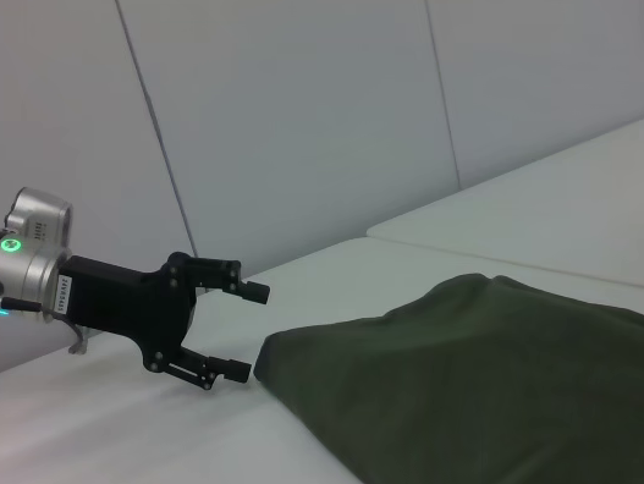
Out of the spot at (187, 430) and the spot at (551, 119), which one is the farther away?
=> spot at (551, 119)
Looking at this photo, what's the depth of the spot at (45, 335), in centimetres? Digits only.
=> 82.9
How far away from the viewer does the spot at (253, 331) sit, in centimetres? Digits only.
=> 70.3
Looking at this photo, what's the depth of the spot at (479, 421), in centimetres? Digits only.
=> 44.3
Guess how far the spot at (339, 56) is from the lens. Measure in centimetres. Digits only.
=> 94.7
The spot at (121, 7) — depth, in centimetres? Digits only.
=> 81.6
Checking: how far is the spot at (45, 335) from the spot at (479, 421), in centimetres? Digits only.
=> 55.7
How much is the distance from the spot at (121, 7) to the spot at (339, 56), in centimetres? Digits only.
=> 27.3
